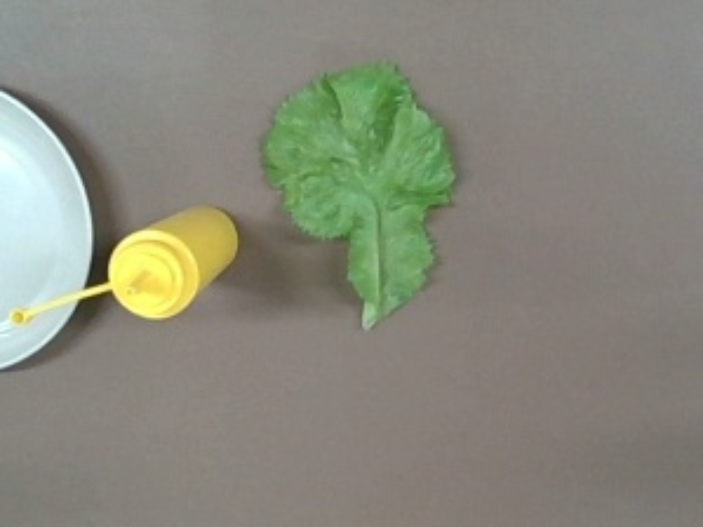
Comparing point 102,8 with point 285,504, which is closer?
point 102,8

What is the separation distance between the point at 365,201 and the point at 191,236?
0.422ft

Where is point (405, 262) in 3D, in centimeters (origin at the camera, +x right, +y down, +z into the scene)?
(3.6, 0.0, 60.4)

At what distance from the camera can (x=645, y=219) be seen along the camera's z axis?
0.60 metres

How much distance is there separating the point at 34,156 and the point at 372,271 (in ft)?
0.77

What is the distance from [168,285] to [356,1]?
238 millimetres

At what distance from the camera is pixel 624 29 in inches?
23.04

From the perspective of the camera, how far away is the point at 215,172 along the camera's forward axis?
61.6 cm

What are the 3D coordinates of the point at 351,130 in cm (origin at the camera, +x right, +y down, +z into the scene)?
(0.1, -8.5, 59.0)

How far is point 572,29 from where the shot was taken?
58.7 centimetres

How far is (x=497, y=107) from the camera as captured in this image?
0.60 metres

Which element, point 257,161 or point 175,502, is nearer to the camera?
point 257,161

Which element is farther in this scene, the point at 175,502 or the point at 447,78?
the point at 175,502

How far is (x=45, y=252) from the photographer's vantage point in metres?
0.62

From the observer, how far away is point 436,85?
1.963ft

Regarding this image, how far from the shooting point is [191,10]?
1.967ft

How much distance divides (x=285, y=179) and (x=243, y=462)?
0.20 meters

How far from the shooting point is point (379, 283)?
0.60 metres

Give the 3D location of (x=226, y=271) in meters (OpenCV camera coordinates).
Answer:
(-0.084, 0.006, 0.626)

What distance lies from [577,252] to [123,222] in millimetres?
308

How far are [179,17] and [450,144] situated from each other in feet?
0.64
